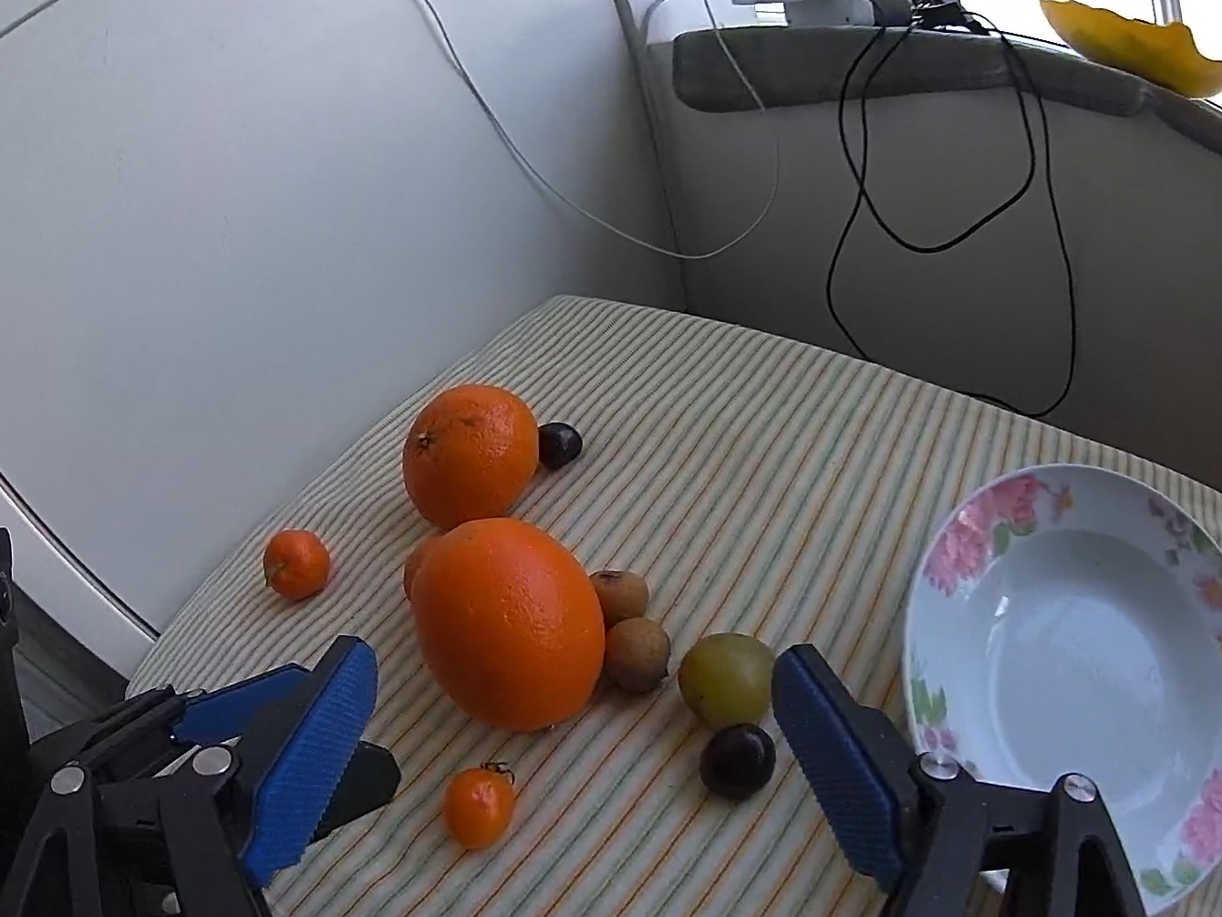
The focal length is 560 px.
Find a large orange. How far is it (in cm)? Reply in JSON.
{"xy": [506, 609], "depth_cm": 16.7}
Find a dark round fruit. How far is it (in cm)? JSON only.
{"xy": [739, 757], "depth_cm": 15.0}
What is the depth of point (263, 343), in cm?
31.0
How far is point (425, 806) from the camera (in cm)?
17.9
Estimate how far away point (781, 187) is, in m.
0.426
